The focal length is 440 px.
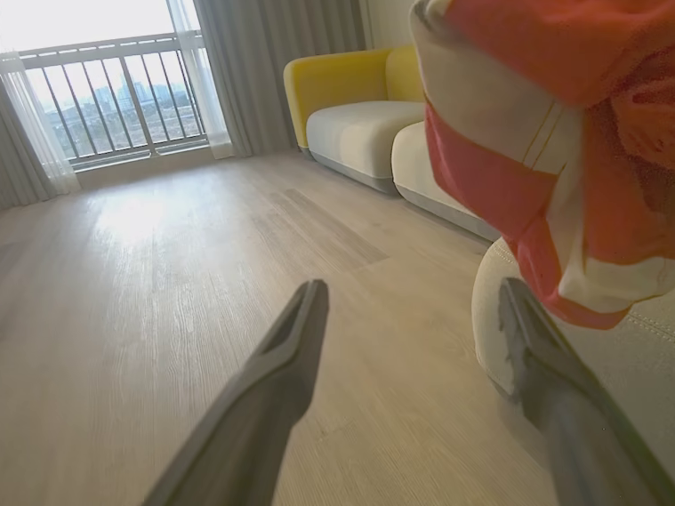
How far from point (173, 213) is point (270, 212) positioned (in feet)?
1.93

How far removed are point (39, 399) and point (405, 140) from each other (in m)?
1.34

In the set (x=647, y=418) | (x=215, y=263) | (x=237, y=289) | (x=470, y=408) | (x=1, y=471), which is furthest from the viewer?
(x=215, y=263)

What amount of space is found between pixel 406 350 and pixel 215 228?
1324 mm

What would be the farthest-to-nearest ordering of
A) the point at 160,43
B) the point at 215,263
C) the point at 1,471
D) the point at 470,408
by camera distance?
1. the point at 160,43
2. the point at 215,263
3. the point at 1,471
4. the point at 470,408

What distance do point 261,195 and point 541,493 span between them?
6.896 ft

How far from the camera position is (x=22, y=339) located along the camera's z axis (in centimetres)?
144.0

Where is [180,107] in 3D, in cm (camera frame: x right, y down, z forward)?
(-119.5, -112.9, 361.9)

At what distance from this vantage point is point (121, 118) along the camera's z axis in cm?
348.1

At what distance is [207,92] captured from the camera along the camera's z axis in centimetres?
360.5

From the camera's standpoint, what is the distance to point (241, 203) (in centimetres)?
240.2

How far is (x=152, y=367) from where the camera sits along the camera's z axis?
115.5 centimetres

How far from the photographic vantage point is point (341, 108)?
8.602ft

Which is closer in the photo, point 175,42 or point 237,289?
point 237,289

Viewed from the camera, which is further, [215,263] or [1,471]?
[215,263]

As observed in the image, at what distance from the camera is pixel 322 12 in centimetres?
360.8

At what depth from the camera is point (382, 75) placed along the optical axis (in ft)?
9.44

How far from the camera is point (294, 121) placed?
3060 mm

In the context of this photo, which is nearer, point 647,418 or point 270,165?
point 647,418

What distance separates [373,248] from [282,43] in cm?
269.3

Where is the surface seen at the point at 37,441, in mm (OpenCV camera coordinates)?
(-596, 379, 997)

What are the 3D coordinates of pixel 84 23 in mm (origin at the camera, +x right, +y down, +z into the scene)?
(-1686, -1551, 3211)

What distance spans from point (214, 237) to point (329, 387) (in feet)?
3.86
